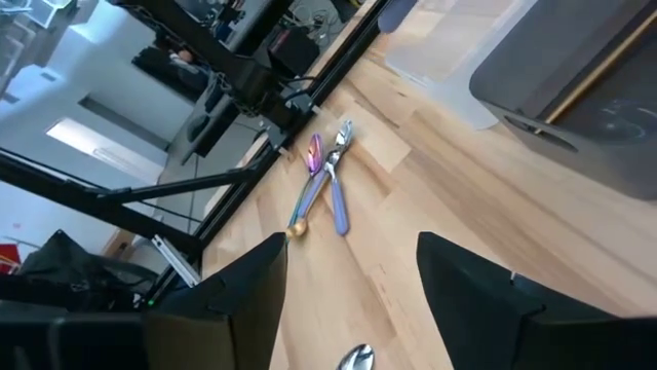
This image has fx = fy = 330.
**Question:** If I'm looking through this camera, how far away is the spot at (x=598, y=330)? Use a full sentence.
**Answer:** From where the picture was taken, the spot at (x=598, y=330) is about 0.045 meters away.

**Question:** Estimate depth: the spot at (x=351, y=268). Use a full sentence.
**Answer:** The range from the camera to the spot at (x=351, y=268) is 0.387 meters.

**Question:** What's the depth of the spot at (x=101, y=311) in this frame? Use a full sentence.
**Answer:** The depth of the spot at (x=101, y=311) is 0.762 meters.

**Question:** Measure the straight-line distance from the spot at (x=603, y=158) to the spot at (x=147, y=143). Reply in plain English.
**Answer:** Straight-line distance, the spot at (x=603, y=158) to the spot at (x=147, y=143): 6.471 meters.

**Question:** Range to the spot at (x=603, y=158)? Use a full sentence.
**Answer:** The camera is separated from the spot at (x=603, y=158) by 0.192 meters.

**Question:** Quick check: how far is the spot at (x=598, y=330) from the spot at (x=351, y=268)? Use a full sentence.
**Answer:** Taking depth into account, the spot at (x=598, y=330) and the spot at (x=351, y=268) are 0.350 meters apart.

